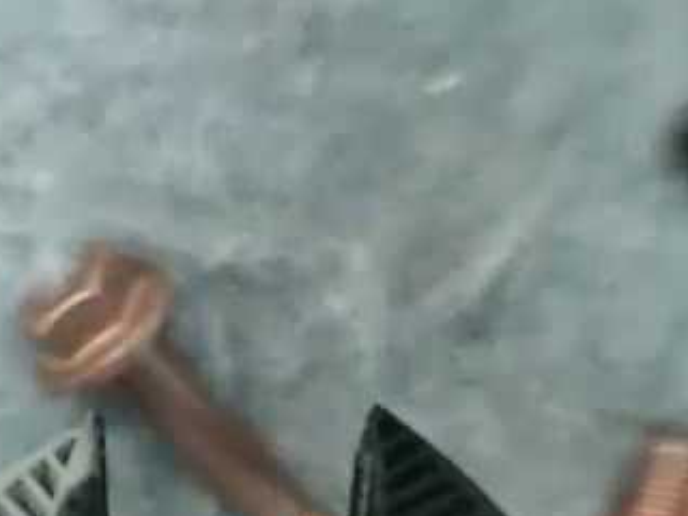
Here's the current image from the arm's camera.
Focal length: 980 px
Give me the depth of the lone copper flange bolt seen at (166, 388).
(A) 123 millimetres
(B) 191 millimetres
A

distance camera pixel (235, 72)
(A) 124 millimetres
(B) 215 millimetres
A

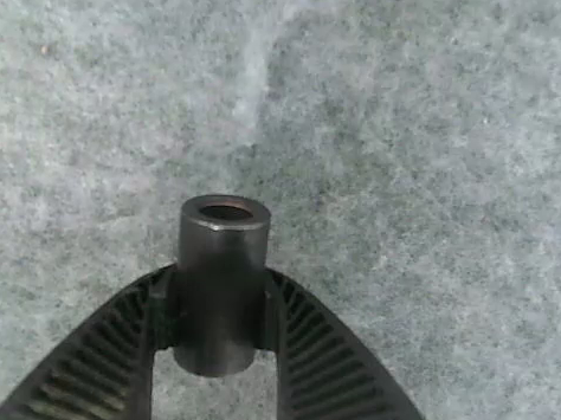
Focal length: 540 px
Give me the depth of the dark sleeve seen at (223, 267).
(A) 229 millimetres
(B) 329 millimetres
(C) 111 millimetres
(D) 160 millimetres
C

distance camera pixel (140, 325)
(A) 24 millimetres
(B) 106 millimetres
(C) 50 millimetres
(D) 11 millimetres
B

